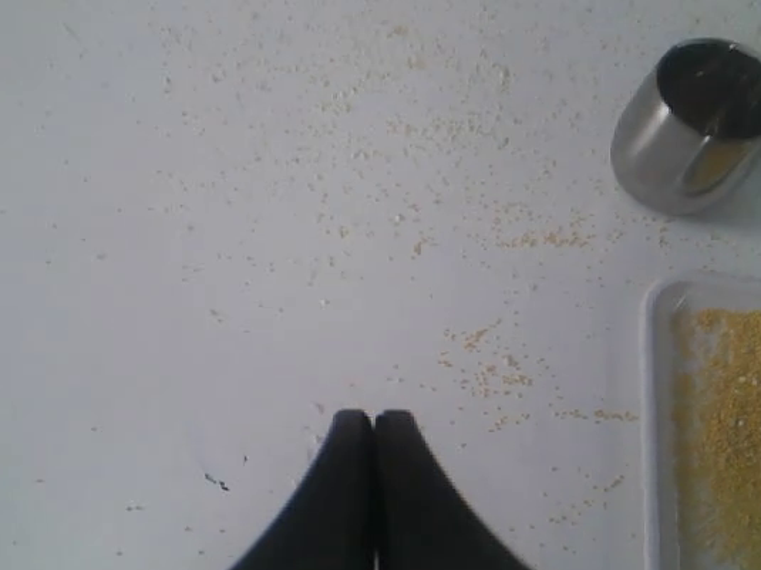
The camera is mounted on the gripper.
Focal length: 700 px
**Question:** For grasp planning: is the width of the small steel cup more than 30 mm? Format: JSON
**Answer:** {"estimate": true}

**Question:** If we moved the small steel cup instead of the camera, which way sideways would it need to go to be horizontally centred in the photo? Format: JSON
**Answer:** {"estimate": "left"}

